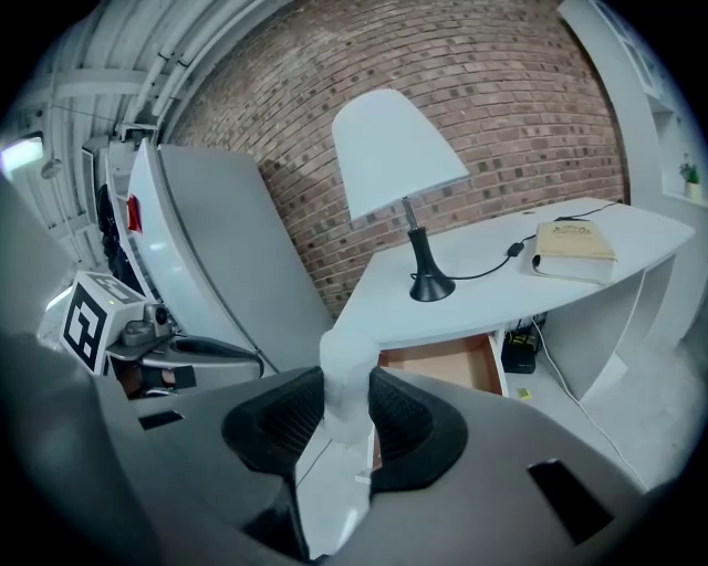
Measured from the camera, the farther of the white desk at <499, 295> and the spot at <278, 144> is the spot at <278, 144>.
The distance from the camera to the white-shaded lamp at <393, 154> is 18 cm.
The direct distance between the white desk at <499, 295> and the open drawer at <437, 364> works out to 27 cm.
